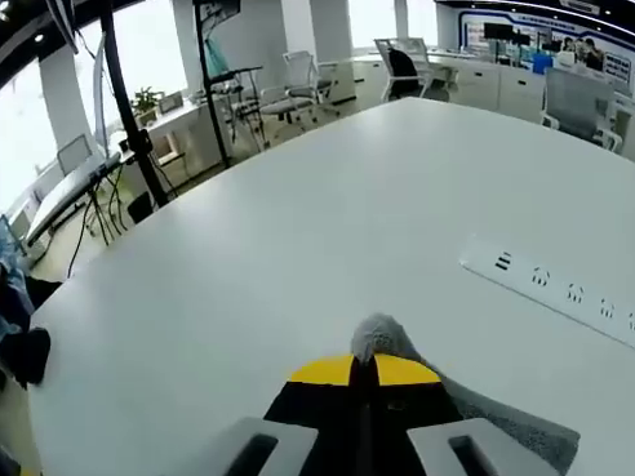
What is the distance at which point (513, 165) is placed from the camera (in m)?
0.35

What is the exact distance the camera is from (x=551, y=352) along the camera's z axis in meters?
0.14

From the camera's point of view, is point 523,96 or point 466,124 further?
point 523,96

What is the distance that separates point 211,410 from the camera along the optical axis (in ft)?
0.55

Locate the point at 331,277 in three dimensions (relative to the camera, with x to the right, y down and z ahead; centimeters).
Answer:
(1.2, 3.7, 25.2)

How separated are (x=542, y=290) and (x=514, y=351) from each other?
7.5cm

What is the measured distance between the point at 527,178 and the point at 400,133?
0.28 metres

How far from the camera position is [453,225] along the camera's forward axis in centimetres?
27.4

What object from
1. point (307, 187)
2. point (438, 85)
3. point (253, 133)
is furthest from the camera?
point (253, 133)

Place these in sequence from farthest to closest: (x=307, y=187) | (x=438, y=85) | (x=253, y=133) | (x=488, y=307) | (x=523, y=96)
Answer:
(x=253, y=133) > (x=438, y=85) > (x=523, y=96) > (x=307, y=187) > (x=488, y=307)

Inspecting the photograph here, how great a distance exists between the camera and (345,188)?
370mm

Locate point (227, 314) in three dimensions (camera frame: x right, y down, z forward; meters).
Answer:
(-0.085, 0.070, 0.239)

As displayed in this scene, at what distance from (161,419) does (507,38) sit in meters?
5.98

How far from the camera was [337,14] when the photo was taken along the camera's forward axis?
10.232ft

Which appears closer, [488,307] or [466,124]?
[488,307]

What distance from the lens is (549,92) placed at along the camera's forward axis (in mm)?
1152

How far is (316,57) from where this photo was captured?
3.31 metres

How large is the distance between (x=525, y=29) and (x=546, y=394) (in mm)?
6333

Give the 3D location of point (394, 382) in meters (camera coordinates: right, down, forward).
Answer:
(0.026, 0.052, 0.085)

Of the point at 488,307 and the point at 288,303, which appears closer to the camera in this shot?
the point at 488,307

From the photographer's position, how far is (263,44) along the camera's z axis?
3628mm

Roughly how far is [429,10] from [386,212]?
7240mm

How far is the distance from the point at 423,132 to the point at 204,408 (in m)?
0.57
